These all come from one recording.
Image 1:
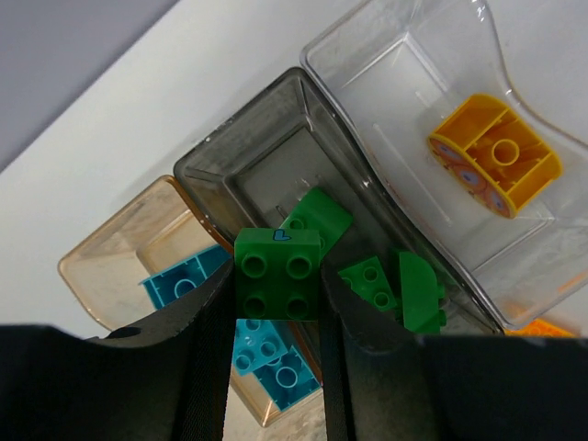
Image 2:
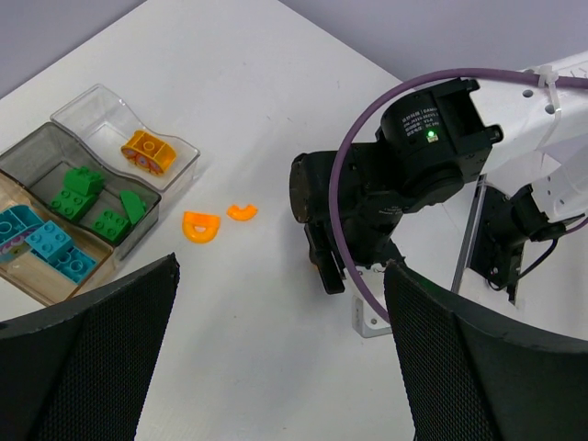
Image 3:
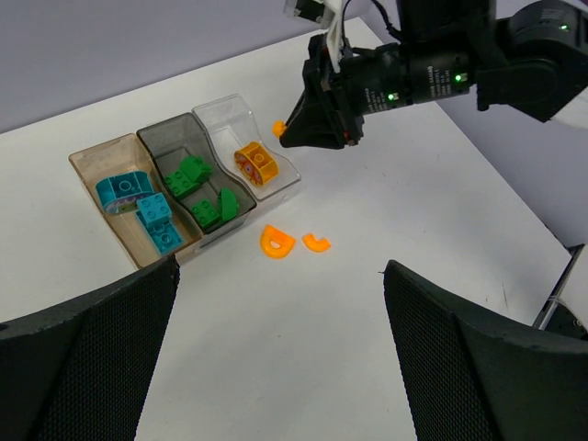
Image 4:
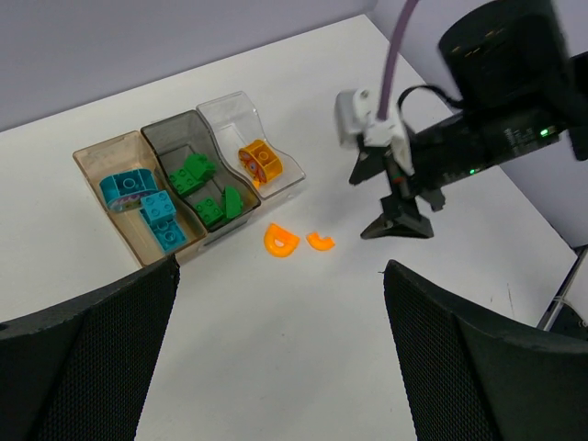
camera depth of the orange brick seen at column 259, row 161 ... 51 cm
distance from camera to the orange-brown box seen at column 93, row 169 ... 44 cm
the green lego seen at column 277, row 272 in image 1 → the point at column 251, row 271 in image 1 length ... 1 cm
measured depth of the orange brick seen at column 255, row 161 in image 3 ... 52 cm
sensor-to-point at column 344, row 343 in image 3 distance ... 50 cm
